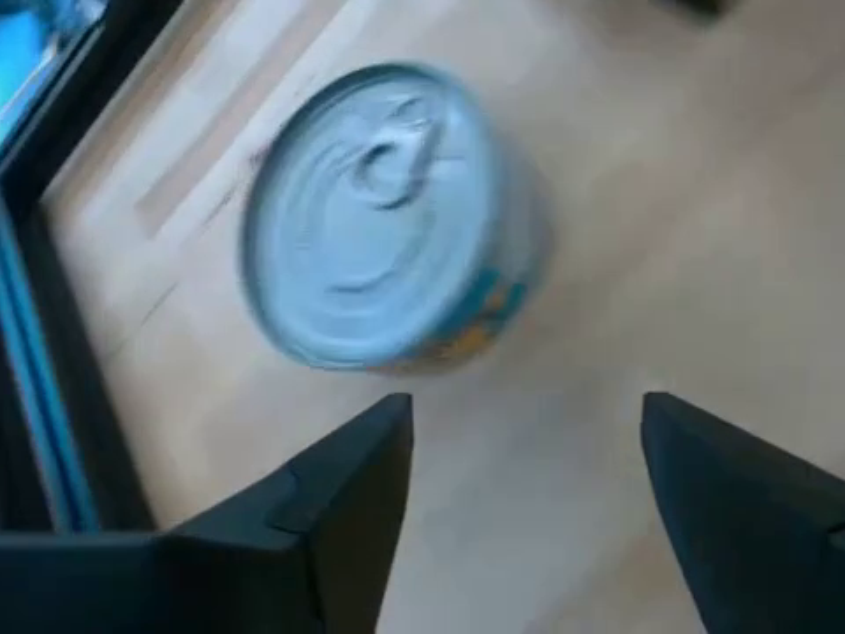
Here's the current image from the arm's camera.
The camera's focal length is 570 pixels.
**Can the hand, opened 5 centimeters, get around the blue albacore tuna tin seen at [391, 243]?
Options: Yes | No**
No

